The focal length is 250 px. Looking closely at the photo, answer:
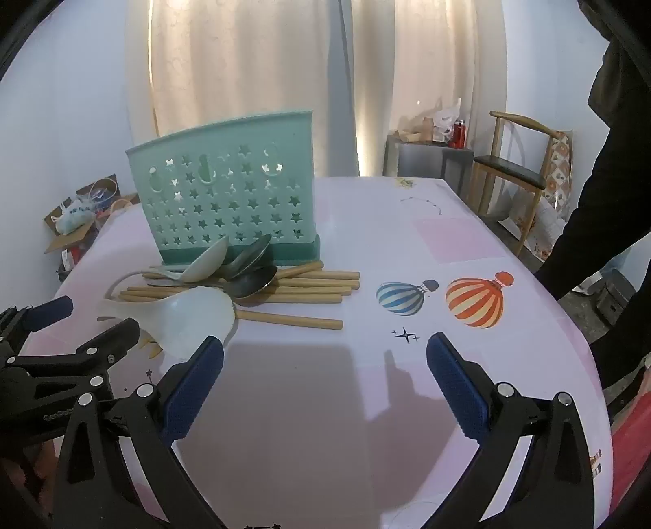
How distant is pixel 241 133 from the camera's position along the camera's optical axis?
0.177m

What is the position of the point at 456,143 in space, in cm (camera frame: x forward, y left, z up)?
(120.9, -79.4, 74.3)

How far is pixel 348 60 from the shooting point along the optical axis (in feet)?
3.211

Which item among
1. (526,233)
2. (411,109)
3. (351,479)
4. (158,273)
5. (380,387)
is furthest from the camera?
(411,109)

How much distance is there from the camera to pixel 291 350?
0.605 ft

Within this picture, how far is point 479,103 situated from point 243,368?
1.804 metres

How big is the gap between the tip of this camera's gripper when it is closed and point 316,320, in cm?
7.2

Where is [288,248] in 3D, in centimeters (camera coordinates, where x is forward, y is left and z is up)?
(25.1, 3.5, 2.0)

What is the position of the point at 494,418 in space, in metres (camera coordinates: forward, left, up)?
(0.054, -0.053, -0.047)

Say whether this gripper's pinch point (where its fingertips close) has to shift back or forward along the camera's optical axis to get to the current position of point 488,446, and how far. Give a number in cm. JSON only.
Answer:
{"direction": "back", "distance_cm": 8.5}

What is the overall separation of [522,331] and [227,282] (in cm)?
28.0

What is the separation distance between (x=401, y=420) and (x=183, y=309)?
0.669 ft

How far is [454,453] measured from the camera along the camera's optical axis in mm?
110

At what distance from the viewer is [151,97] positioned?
2.929 ft

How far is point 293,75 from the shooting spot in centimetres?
99.7

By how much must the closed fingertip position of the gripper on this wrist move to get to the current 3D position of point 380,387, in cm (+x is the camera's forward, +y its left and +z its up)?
(2.6, -3.8, -4.5)

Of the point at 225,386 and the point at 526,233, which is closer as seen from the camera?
the point at 225,386

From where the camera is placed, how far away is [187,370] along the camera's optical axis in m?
0.075

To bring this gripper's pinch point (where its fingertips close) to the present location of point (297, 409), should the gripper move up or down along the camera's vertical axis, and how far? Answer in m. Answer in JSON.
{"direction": "down", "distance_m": 0.057}

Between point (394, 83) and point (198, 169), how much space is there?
59.31 inches

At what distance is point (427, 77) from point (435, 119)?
1.146ft

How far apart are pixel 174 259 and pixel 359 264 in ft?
0.688

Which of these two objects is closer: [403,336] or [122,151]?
[403,336]

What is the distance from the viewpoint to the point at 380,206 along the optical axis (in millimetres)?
357

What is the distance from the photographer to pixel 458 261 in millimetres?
252

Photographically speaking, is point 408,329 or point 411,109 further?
point 411,109

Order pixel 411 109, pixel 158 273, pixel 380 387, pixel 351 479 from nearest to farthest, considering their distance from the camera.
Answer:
pixel 351 479 → pixel 380 387 → pixel 158 273 → pixel 411 109
